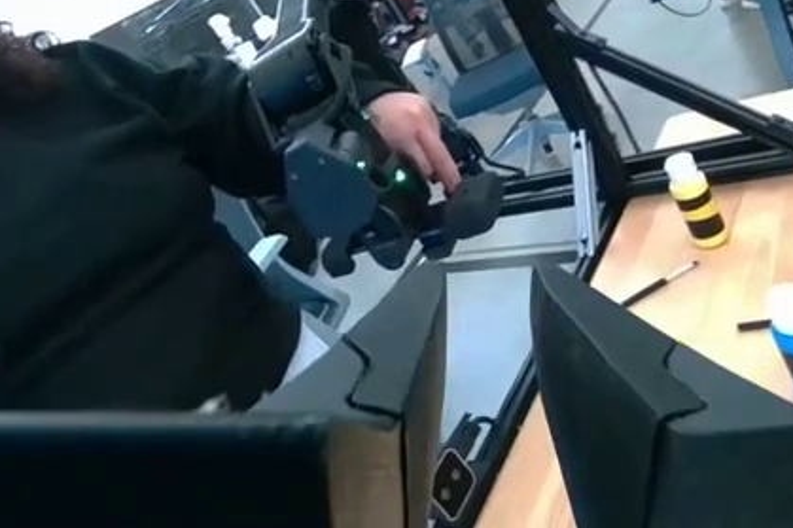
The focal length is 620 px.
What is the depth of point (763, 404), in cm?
6.0
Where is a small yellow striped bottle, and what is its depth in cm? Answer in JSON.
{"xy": [689, 182], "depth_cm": 58.9}
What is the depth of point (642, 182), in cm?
75.7
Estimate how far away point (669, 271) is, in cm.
62.4
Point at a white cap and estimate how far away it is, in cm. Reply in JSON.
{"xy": [790, 296], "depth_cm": 38.8}
